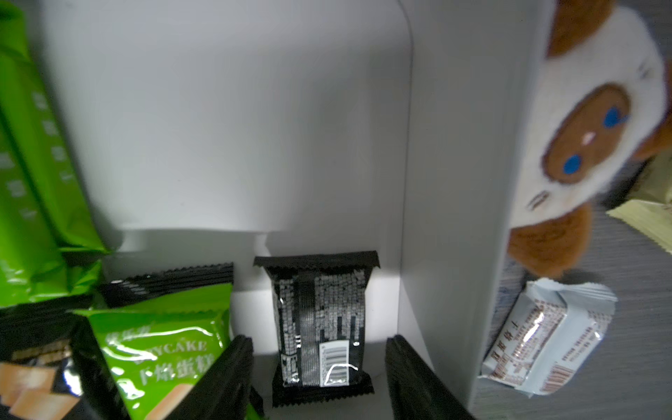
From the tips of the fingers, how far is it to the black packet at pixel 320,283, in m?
0.023

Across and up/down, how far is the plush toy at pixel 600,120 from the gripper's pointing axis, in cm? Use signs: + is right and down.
(8.0, -7.9)

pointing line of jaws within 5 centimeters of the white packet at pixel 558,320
No.

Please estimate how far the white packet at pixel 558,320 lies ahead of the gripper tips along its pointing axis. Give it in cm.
2.7

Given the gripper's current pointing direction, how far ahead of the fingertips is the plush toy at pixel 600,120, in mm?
11

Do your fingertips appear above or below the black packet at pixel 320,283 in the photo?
Below.

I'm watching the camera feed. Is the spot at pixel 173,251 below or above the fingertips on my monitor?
Above.

